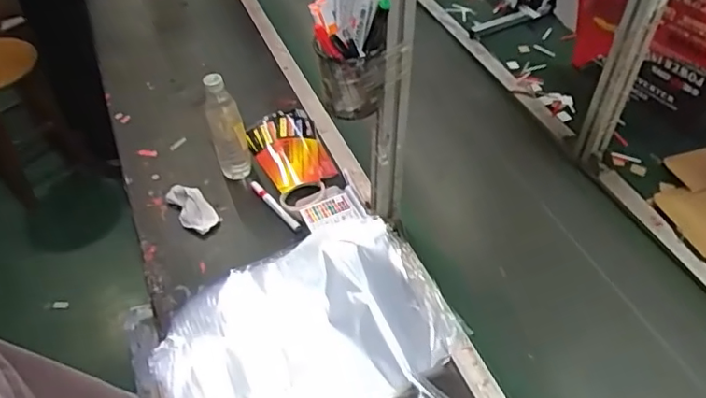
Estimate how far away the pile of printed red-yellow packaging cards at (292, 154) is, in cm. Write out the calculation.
Edges: (249, 129), (296, 210)
Physical size ≈ 18.5 cm
Size in pixels = √((296 - 249)² + (210 - 129)²) = 94 px
Focal length ≈ 570 px
Distance = focal length × physical size / size in pixels = 570 × 18.5 / 94 = 112.2 cm
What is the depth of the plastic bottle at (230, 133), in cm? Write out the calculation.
Edges: (211, 73), (240, 180)
Physical size ≈ 20.3 cm
Size in pixels = √((240 - 211)² + (180 - 73)²) = 111 px
Distance = focal length × physical size / size in pixels = 570 × 20.3 / 111 = 104.2 cm
